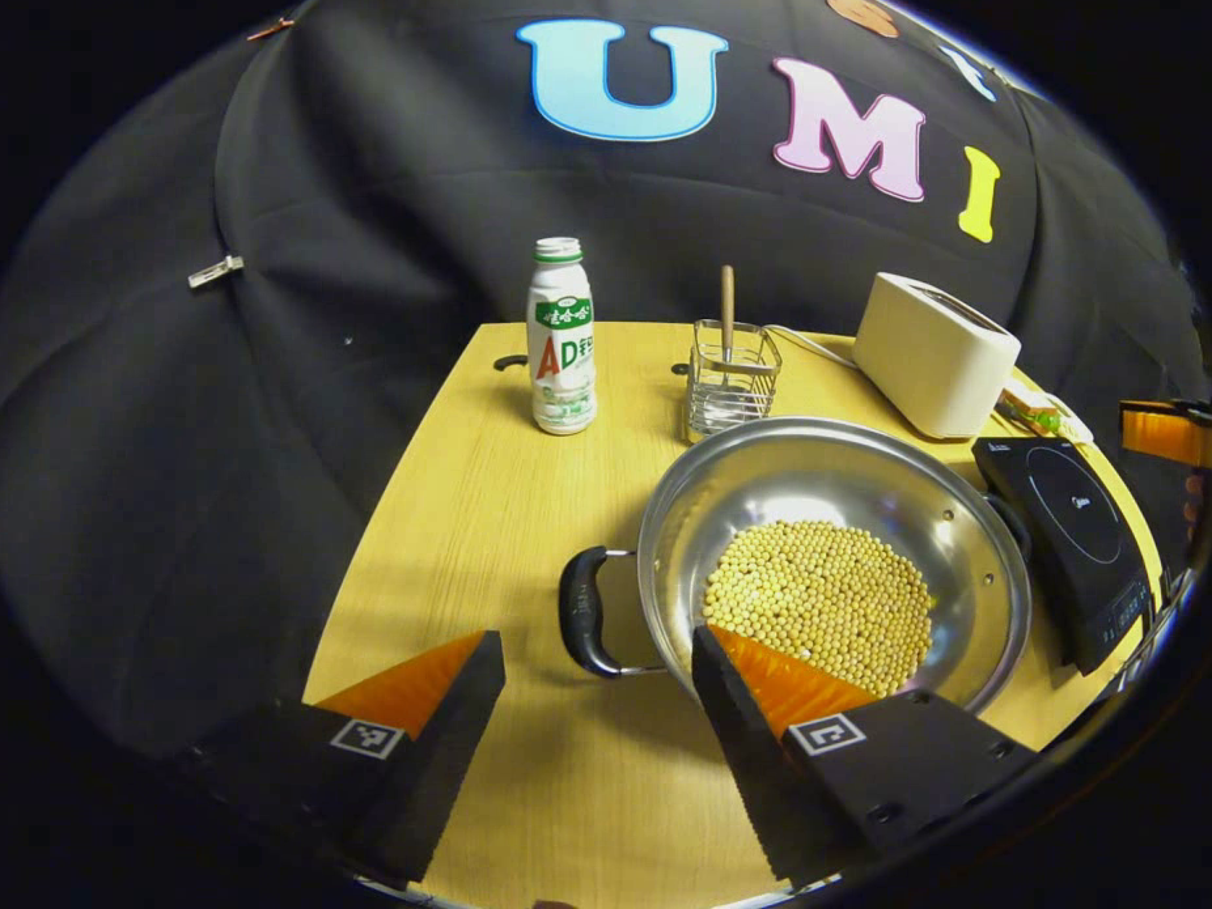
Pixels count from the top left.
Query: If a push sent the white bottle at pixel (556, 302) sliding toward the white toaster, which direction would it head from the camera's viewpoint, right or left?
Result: Right
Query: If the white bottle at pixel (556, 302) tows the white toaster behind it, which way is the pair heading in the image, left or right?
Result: Left
